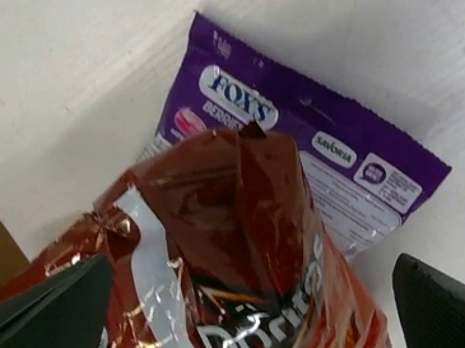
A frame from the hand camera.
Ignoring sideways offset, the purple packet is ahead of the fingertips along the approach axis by 7.6 cm.
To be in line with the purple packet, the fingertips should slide 5.5 cm to the right.
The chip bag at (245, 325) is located 2.0 cm from the end effector's fingertips.
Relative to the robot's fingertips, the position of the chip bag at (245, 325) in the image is lower.
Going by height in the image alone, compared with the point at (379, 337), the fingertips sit higher.
